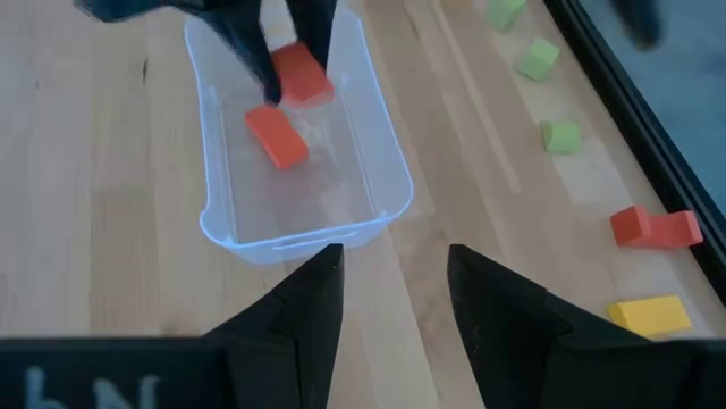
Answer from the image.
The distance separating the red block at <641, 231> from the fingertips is 32.8 centimeters.
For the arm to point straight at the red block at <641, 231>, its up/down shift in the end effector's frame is 8.2 centimeters down.
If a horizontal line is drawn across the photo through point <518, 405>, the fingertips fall above it.
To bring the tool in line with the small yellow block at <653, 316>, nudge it right.
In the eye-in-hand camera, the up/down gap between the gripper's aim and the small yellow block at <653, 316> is 14.2 centimeters down.
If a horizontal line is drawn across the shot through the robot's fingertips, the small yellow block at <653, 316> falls below it.
